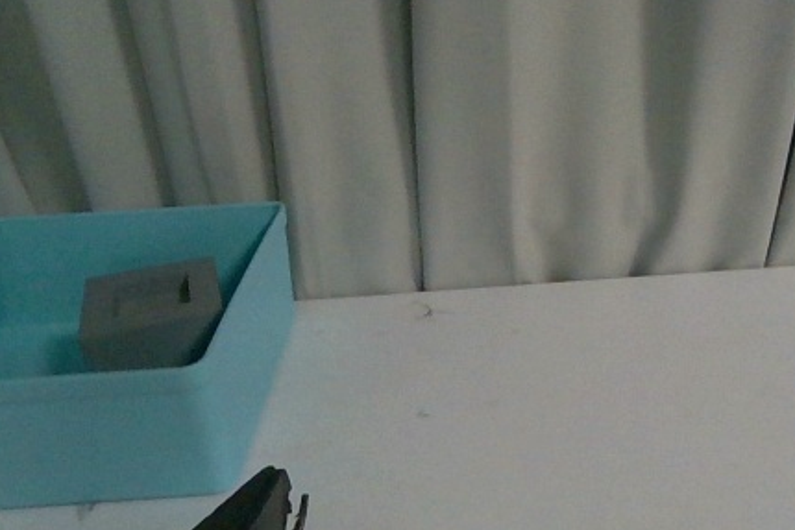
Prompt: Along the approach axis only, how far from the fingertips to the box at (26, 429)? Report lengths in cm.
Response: 24.7 centimetres more.

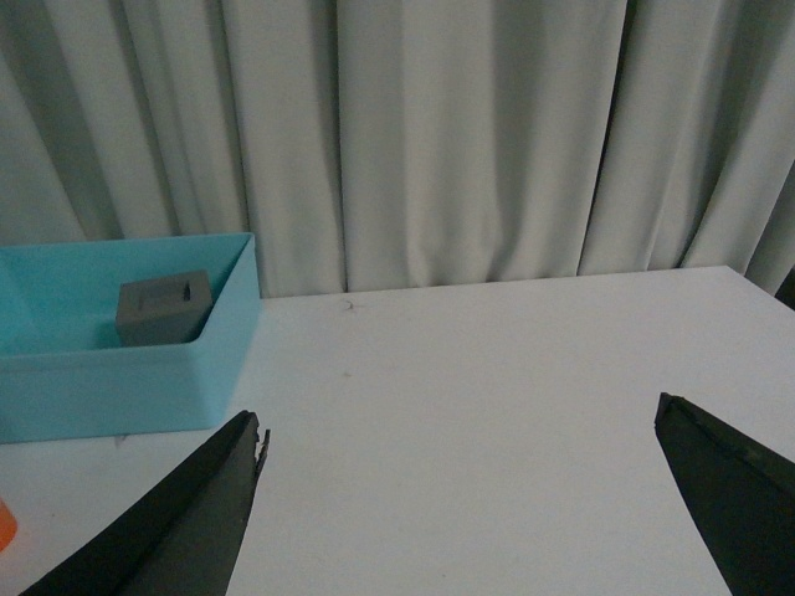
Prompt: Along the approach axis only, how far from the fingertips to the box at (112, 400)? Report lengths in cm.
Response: 25.0 centimetres more.

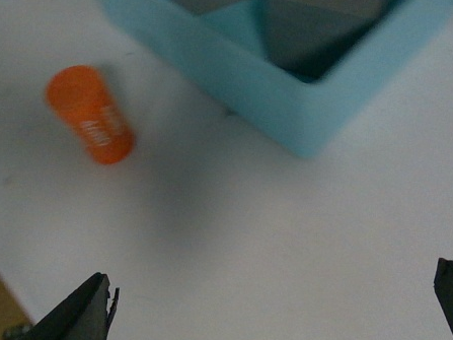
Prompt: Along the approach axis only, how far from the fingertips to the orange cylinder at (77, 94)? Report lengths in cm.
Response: 21.9 centimetres more.

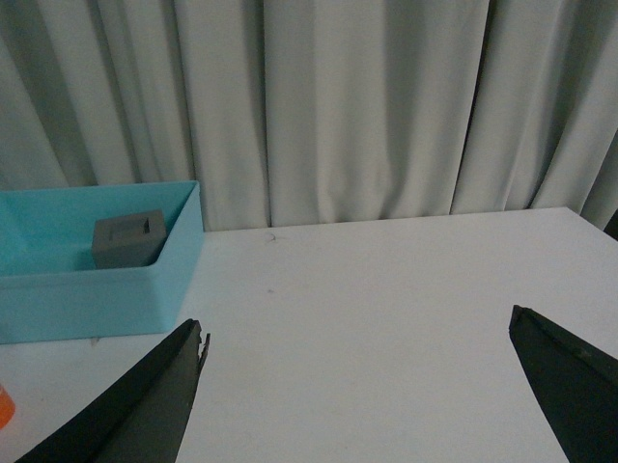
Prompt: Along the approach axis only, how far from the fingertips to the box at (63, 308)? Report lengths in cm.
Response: 24.8 centimetres more.

